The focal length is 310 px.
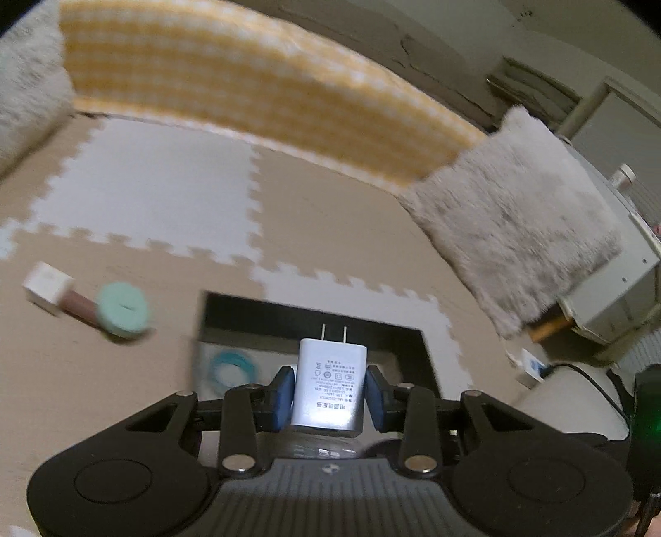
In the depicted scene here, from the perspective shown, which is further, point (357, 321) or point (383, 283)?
point (383, 283)

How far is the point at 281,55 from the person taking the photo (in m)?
0.34

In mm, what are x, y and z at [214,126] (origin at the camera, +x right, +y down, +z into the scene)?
(-202, -308, 452)

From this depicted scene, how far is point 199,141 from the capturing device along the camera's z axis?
42.6 centimetres

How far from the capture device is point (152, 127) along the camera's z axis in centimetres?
39.3

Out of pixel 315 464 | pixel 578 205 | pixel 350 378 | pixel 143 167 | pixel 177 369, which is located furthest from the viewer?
pixel 578 205

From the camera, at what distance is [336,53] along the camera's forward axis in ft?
1.22

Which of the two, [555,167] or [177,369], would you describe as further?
[555,167]

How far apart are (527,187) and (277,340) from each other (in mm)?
500

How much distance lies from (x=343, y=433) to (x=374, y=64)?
1.806 feet

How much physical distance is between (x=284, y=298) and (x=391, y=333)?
11.8 centimetres

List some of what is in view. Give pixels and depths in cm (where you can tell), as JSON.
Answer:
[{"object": "pink tube", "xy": [81, 308], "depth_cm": 19.0}, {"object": "mint round case", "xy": [123, 310], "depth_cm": 20.3}, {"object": "black box", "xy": [397, 331], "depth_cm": 27.9}, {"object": "white plug-in charger", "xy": [331, 382], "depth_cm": 14.0}, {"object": "white cube", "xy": [48, 285]}]

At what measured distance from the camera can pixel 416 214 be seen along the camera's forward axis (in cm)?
59.3

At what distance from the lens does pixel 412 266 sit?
0.49 m

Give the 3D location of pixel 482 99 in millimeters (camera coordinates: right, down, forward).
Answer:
(1009, -1326, 1518)

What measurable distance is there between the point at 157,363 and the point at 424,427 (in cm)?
21.7

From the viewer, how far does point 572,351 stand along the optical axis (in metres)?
0.70

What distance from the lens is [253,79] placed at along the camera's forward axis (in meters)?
0.38
